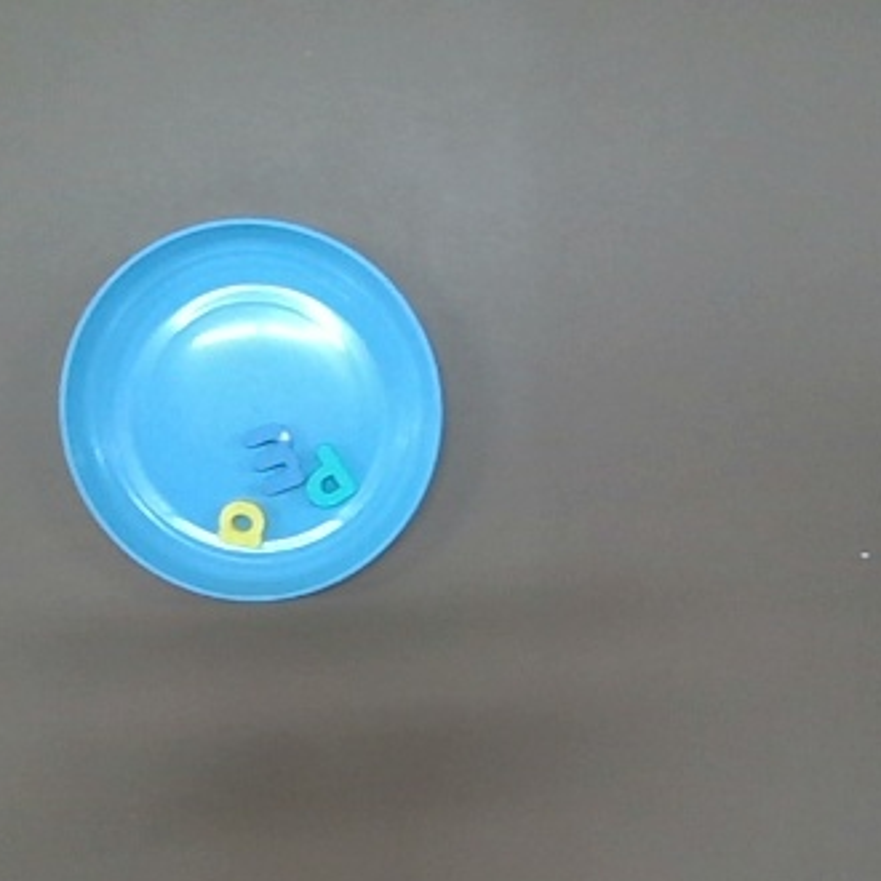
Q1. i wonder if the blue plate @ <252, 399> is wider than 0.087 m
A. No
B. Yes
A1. B

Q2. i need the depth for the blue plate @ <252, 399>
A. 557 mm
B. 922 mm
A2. A

